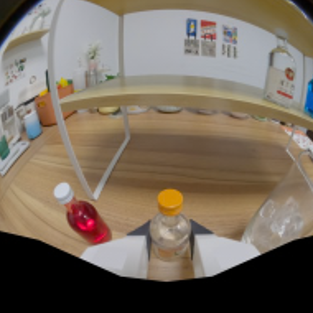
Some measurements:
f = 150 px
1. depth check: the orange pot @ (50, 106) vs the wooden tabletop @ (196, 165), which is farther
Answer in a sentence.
For the orange pot @ (50, 106) versus the wooden tabletop @ (196, 165), the deeper object is the orange pot.
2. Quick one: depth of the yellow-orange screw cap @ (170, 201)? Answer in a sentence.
From the lens, the yellow-orange screw cap @ (170, 201) is about 9.4 centimetres away.
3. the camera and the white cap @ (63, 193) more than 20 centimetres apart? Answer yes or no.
No
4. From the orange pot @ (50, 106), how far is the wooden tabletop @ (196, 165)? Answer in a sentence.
As the crow flies, the orange pot @ (50, 106) to the wooden tabletop @ (196, 165) is 59.6 centimetres.
